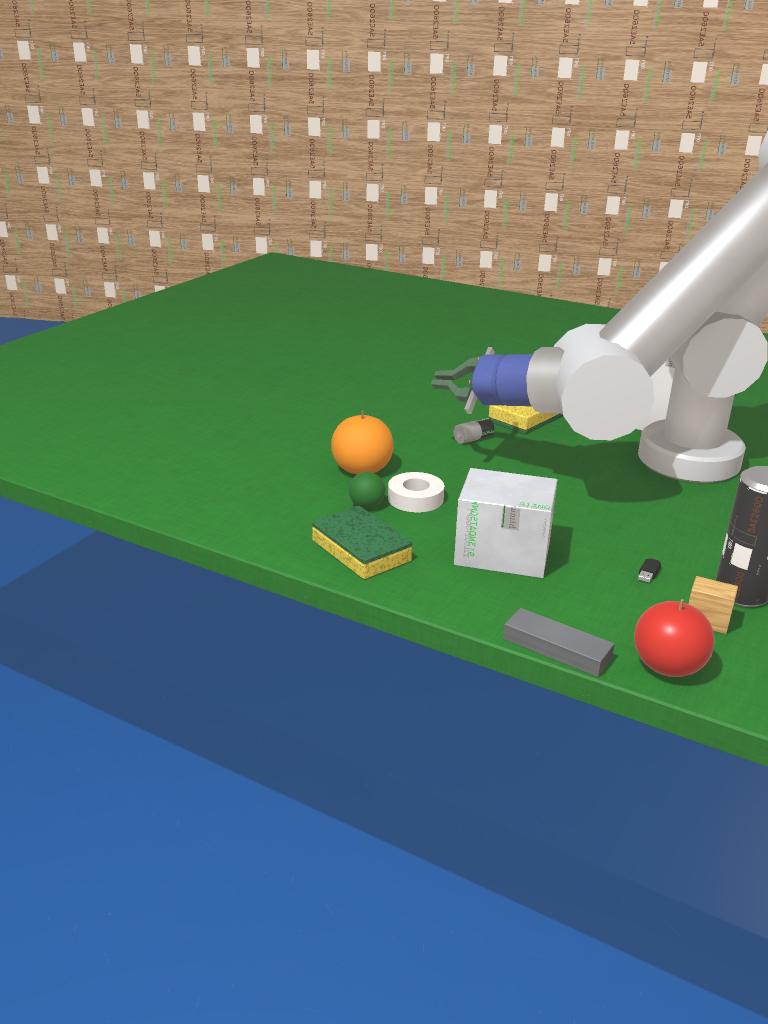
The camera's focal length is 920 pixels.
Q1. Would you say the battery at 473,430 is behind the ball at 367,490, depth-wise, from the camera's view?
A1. yes

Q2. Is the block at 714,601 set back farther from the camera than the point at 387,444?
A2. no

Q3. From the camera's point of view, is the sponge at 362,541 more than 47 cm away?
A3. yes

